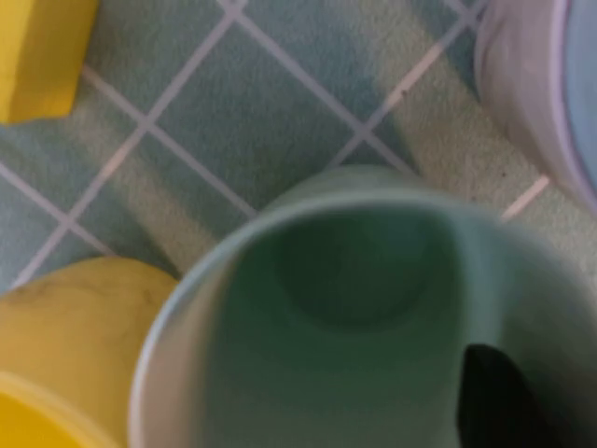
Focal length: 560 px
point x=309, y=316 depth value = 18 cm
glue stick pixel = no glue stick in this image
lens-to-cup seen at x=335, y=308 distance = 18 cm
